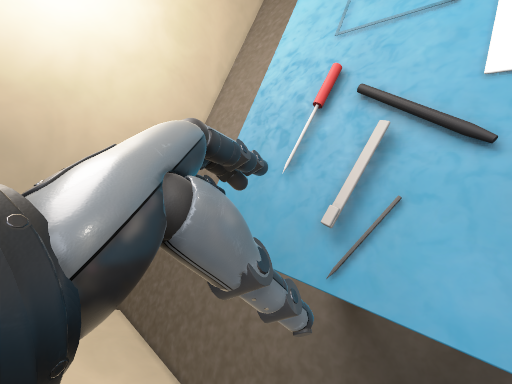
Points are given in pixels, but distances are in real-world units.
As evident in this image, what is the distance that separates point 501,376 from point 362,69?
2.942 ft

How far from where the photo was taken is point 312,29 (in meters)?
0.598

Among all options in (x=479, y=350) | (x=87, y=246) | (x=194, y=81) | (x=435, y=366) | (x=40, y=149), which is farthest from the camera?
(x=194, y=81)

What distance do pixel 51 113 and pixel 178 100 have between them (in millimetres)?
834

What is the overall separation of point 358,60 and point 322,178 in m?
0.250

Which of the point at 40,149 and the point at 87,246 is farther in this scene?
the point at 40,149

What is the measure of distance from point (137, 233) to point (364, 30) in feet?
1.958

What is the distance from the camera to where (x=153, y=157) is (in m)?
0.085

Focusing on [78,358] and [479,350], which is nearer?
[479,350]

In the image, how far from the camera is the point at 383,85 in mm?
417

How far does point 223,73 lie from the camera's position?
2.265 metres

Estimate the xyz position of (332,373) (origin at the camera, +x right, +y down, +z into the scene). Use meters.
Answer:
(0.278, 0.660, 0.904)

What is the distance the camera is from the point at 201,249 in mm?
89

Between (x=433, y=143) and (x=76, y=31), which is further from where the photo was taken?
(x=76, y=31)

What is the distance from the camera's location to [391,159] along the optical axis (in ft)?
1.176

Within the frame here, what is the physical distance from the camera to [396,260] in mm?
304

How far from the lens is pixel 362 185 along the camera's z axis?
0.368 m

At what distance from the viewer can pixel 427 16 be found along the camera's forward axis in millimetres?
422

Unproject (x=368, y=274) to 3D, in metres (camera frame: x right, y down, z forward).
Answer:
(0.143, 0.105, 0.316)

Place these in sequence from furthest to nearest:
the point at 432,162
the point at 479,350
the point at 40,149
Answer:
the point at 40,149
the point at 432,162
the point at 479,350

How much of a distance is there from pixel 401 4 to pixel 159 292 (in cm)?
179.5

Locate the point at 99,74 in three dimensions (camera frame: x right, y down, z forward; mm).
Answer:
(-988, -742, 1568)

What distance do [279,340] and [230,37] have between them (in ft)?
7.866
